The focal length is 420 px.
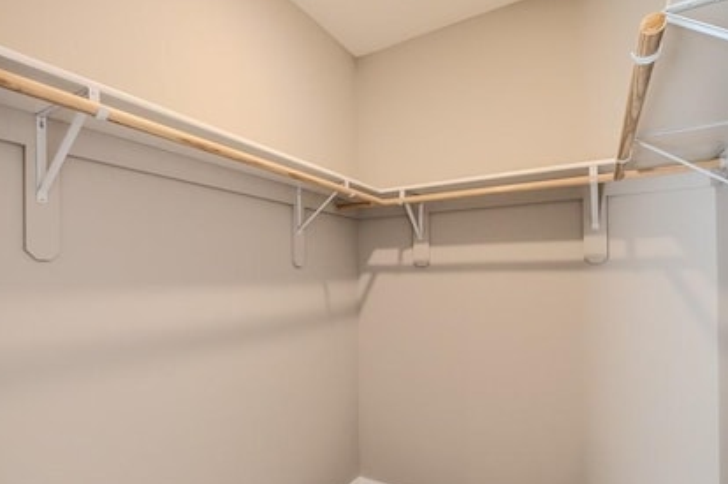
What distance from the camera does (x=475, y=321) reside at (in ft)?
6.86

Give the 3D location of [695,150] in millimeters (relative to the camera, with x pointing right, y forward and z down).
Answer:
(1030, 1612, -280)

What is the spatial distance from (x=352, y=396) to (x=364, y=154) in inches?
52.5

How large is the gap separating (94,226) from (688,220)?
204 cm

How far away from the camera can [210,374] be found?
1.37m

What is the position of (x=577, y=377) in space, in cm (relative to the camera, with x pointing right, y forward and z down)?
(86, 192, 58)

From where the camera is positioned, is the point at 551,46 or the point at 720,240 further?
the point at 551,46

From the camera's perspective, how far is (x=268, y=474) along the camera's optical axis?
161 cm

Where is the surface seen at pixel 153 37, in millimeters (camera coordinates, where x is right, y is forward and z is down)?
(-669, 1285, -638)

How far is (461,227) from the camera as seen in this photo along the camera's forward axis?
2.14 metres

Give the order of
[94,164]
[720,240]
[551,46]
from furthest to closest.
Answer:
[551,46] → [720,240] → [94,164]

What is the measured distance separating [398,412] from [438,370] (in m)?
0.32

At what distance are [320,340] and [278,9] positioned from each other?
1495 mm

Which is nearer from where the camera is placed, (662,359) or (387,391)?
(662,359)

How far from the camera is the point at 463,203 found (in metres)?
2.12

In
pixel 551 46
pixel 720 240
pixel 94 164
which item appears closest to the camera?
pixel 94 164

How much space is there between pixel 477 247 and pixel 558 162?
18.6 inches

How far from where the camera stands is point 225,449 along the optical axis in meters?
1.41

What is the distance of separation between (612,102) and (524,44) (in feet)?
1.49

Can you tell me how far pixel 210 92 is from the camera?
1.49 m

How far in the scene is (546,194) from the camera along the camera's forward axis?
2.01 metres

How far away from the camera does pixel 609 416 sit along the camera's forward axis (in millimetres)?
1871

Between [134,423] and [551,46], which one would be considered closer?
[134,423]
